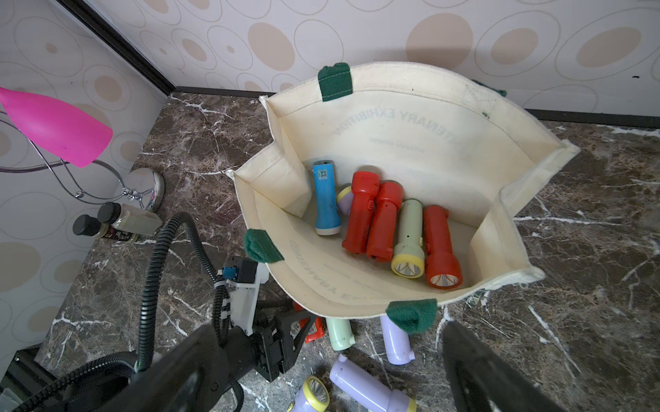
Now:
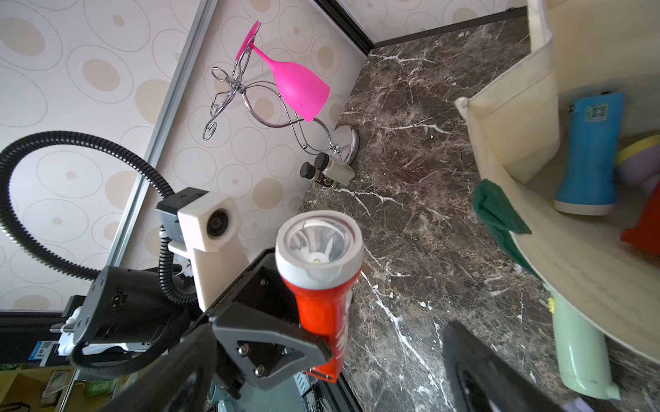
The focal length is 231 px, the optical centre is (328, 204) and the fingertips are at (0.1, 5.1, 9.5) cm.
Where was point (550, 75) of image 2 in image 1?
[283, 157]
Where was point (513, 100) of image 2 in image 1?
[267, 171]
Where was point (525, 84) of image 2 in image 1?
[270, 162]
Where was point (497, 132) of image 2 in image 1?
[265, 189]
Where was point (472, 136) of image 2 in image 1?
[242, 196]
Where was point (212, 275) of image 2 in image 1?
out of view
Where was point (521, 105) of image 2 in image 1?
[274, 174]
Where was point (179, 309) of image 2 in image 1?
out of view
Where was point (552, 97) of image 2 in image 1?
[293, 167]
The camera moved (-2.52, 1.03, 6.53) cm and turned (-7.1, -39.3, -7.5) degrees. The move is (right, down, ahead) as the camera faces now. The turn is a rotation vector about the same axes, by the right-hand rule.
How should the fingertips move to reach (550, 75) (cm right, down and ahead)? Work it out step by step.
In image 1: (283, 157)
Lens distortion: small
Without the rotation = (283, 157) rotated by (7.1, 39.3, 7.5) degrees = (464, 122)
Disparity in x = 464 − 550 = -86 px
Pixels from centre = 464 − 328 = 136 px
Depth = (focal length × move right − pixels from centre × move ahead) / disparity = (231 × (-2.52) − 136 × 6.53) / (-86) = (-582.12 − 888.08) / (-86) = -1470.2 / (-86) = 17.1 cm
Right of the camera ≈ 16.4 cm
Down from the camera ≈ -8.9 cm
From the fingertips = (right, down, depth) − fingertips = (16.4, -8.9, 17.1) − (0.1, 5.1, 9.5) = (16.3, -14.0, 7.6) cm
If I closed now, would that point be between the fingertips? no
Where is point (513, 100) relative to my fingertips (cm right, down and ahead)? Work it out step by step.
In image 1: (267, 171)
Lens distortion: small
Without the rotation = (267, 171) rotated by (7.1, 39.3, 7.5) degrees = (442, 139)
Disparity in x = 442 − 513 = -71 px
Pixels from centre = 442 − 328 = 114 px
Depth = (focal length × move right − pixels from centre × move ahead) / disparity = (231 × (-2.52) − 114 × 6.53) / (-71) = (-582.12 − 744.42) / (-71) = -1326.54 / (-71) = 18.7 cm
Right of the camera ≈ 15.0 cm
Down from the camera ≈ -7.8 cm
From the fingertips = (right, down, depth) − fingertips = (15.0, -7.8, 18.7) − (0.1, 5.1, 9.5) = (14.9, -12.9, 9.2) cm
If I closed now, would that point be between the fingertips? no
